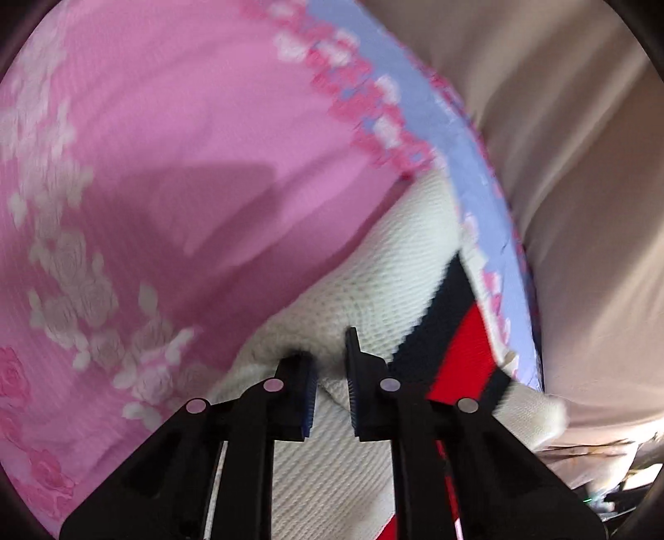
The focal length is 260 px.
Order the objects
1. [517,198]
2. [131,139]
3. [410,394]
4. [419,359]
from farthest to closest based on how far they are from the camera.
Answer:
1. [517,198]
2. [419,359]
3. [131,139]
4. [410,394]

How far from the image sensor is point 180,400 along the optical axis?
9.6 centimetres

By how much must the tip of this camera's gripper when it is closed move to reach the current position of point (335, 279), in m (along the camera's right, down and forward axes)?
(0.002, -0.030, 0.002)

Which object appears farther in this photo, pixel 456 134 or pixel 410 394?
pixel 456 134

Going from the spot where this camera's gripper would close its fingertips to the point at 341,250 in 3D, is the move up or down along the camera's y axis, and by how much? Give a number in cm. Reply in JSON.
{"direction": "up", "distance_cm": 4.8}

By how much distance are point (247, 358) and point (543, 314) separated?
62.6 cm

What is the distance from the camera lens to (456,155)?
291 mm

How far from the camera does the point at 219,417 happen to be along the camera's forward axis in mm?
65

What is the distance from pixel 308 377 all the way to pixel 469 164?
371 millimetres

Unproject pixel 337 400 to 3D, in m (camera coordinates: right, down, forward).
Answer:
(0.003, 0.073, 0.133)

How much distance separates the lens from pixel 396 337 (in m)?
0.145

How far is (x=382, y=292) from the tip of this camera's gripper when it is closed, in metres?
0.039

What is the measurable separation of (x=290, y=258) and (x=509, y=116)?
1.499 feet

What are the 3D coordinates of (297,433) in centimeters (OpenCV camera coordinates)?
(-1.0, 4.7, 6.3)

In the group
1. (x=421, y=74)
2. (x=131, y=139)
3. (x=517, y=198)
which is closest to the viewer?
(x=131, y=139)

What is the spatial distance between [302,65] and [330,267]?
0.556 feet

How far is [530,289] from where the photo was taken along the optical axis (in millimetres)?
454

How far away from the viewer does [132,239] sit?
0.092 metres

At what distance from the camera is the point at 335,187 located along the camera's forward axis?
16.5cm

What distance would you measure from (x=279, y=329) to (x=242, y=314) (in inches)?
1.04

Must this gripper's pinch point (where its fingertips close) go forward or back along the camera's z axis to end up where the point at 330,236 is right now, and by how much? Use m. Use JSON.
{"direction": "forward", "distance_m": 0.027}

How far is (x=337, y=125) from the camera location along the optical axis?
173mm

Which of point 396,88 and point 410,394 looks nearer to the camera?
point 410,394

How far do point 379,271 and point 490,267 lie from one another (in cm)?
25.2

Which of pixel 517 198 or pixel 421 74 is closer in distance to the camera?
pixel 421 74

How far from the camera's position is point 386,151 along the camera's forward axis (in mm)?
203

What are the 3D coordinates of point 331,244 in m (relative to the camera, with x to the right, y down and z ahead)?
(0.000, -0.017, 0.157)
